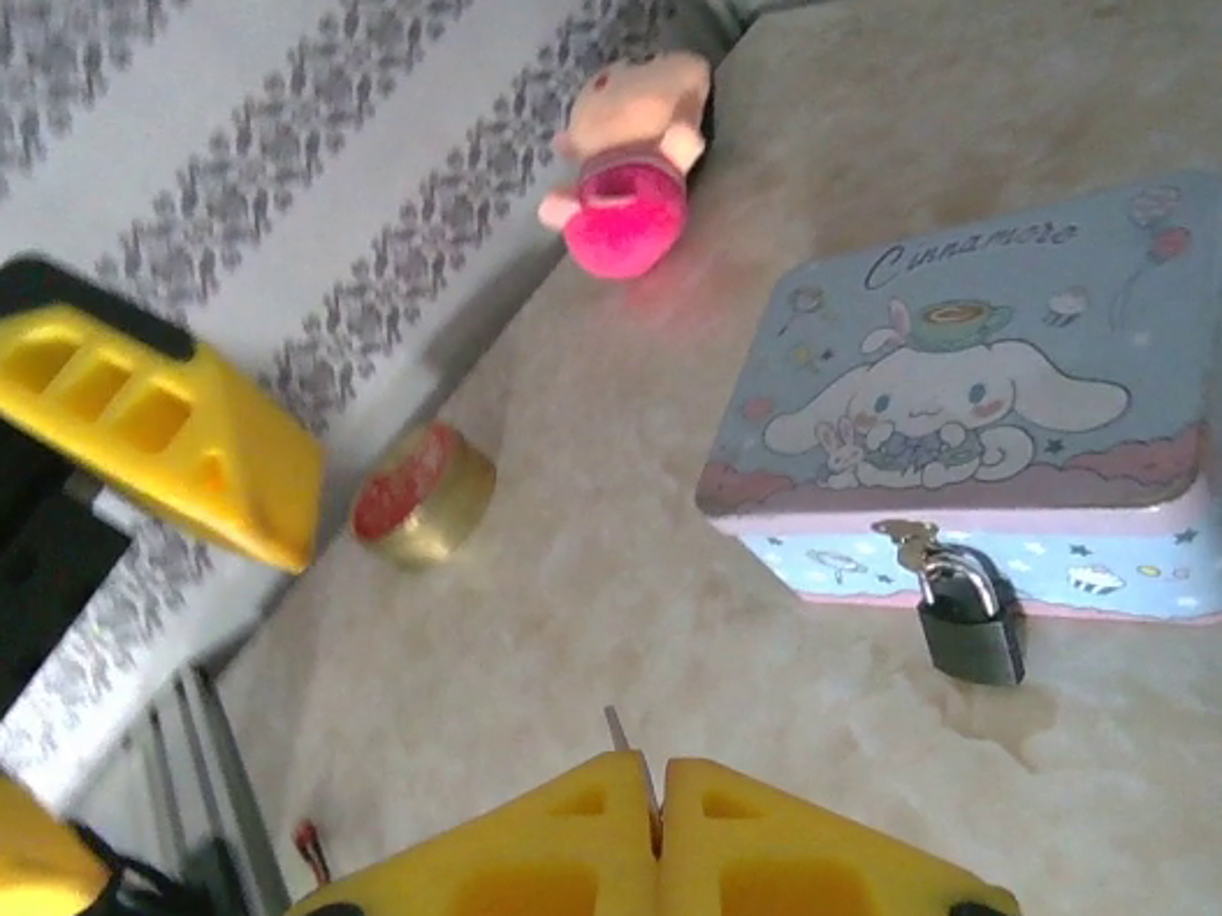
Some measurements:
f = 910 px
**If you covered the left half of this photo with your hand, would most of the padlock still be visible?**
Yes.

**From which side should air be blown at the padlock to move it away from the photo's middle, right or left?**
Left.

